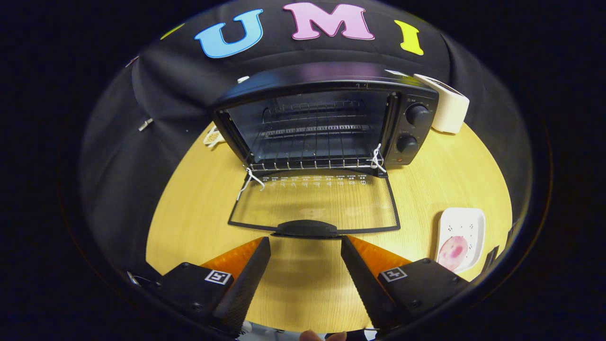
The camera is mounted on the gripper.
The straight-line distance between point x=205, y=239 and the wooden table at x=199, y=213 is 9 centimetres.
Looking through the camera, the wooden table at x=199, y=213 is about 31 centimetres away.
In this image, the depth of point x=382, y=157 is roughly 26 centimetres.
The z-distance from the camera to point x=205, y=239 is 26 centimetres.
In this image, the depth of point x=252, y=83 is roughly 22 centimetres.
